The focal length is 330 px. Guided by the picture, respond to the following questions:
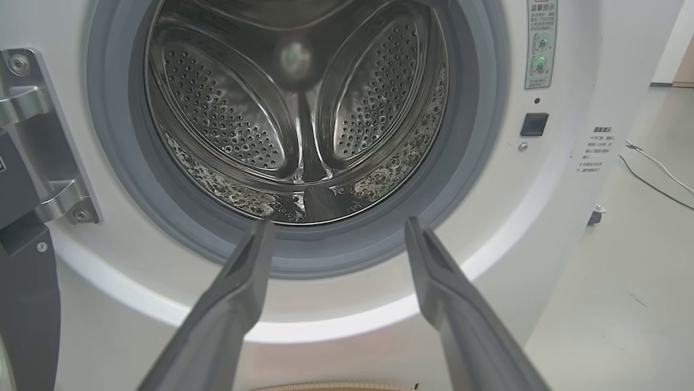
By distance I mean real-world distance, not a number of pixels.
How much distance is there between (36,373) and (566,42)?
45.3 centimetres

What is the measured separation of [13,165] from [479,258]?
390 millimetres

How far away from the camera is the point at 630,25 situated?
0.803 ft

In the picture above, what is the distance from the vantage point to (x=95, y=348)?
320mm

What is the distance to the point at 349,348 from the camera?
390mm

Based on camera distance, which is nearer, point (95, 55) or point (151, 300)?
point (95, 55)

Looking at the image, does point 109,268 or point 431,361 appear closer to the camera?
point 109,268

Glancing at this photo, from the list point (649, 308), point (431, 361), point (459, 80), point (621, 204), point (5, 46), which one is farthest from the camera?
point (621, 204)

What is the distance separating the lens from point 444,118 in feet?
1.047

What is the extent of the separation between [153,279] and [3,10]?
231 millimetres

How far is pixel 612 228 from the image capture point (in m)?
0.978

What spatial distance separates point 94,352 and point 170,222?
178 millimetres

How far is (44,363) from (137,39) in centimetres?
23.9

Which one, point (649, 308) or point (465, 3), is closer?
point (465, 3)

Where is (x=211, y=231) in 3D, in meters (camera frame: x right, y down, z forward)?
(-0.122, 0.033, 0.297)

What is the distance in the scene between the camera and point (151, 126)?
27.6 centimetres

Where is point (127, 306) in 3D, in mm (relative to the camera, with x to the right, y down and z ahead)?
(-202, 103, 297)

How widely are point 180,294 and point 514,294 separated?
1.172ft

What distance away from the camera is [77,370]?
0.336 m

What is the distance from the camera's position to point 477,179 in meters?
0.309

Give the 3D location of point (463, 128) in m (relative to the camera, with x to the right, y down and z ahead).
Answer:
(0.103, -0.059, 0.296)

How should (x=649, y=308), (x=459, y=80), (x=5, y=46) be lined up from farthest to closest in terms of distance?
(x=649, y=308) → (x=459, y=80) → (x=5, y=46)

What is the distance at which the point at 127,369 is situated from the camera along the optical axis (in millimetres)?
346
